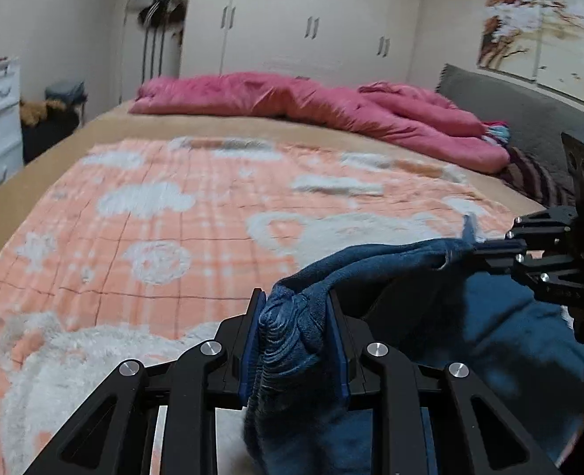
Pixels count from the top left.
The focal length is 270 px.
**Find how much deeper the rumpled pink duvet at x=315, y=102 is than point x=189, y=198 in this image.
(1) 53.3 cm (2) 102.6 cm**
1

**Which one is closer up, point x=247, y=183 or point x=273, y=217?
(1) point x=273, y=217 (2) point x=247, y=183**
1

**depth from camera for point x=412, y=208
(1) 11.9 cm (2) 24.0 cm (3) 5.9 cm (4) 48.7 cm**
4

**I need to know if point x=417, y=217 is closer than 90 cm to the camera.
(1) Yes (2) No**
1

**Check whether the distance from the camera to point x=243, y=1 is below 80 cm.
(1) Yes (2) No**
2

